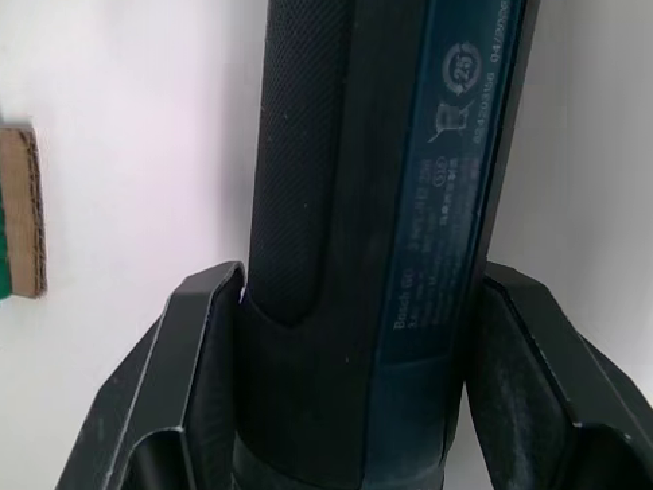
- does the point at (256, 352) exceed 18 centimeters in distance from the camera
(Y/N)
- N
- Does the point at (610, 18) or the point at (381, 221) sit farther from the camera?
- The point at (610, 18)
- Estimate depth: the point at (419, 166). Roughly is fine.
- Approx. 6 centimeters
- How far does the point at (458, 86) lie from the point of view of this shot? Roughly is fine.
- Approx. 6 centimeters
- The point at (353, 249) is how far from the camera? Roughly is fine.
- Approx. 7 centimeters
